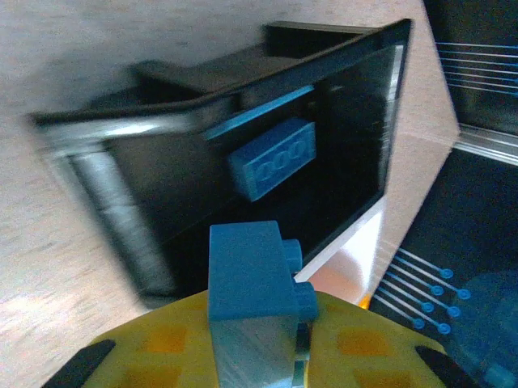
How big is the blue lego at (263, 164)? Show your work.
Real size ~ 6.9 cm
Edges: (235, 182), (314, 133)
Size in the image = sqrt((314 - 235)**2 + (182 - 133)**2) = 93 px
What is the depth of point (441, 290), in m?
0.588
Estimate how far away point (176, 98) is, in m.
0.127
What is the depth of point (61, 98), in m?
0.139
